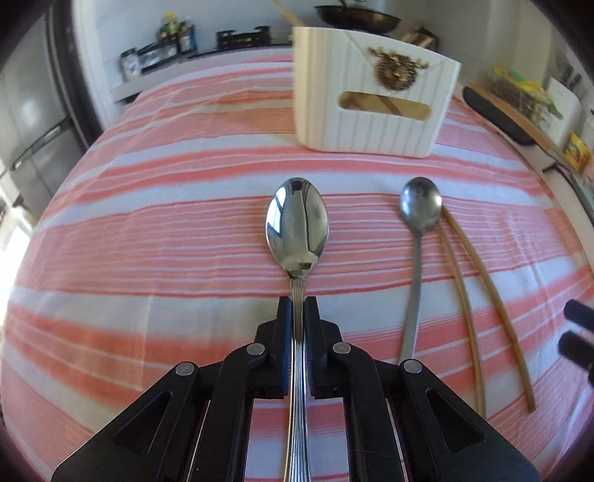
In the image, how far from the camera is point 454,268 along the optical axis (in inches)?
5.53

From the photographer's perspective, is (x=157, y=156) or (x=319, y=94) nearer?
(x=319, y=94)

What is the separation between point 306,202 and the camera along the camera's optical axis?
0.148 metres

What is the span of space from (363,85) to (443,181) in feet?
0.416

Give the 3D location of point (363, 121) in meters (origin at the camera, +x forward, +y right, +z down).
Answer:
(0.187, 0.064, -0.117)

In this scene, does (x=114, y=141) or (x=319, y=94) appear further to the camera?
(x=114, y=141)

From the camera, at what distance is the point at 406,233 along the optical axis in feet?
0.520

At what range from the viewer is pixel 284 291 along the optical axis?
0.133 meters

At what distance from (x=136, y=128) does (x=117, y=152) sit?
81mm

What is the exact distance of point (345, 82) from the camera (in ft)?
0.504

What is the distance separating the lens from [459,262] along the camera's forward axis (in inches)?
5.64

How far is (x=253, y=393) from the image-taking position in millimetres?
66

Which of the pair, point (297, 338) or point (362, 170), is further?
point (362, 170)

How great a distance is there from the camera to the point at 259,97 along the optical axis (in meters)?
0.307

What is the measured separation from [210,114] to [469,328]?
1.245 ft

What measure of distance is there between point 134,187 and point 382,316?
0.250 meters

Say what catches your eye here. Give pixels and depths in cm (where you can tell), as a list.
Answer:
- thinner dull spoon [421,208]: 15.3 cm
- white slotted utensil holder [371,108]: 17.5 cm
- large shiny spoon [297,226]: 14.5 cm
- fridge [33,122]

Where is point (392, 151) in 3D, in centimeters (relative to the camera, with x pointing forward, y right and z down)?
(21.3, 10.4, -10.0)
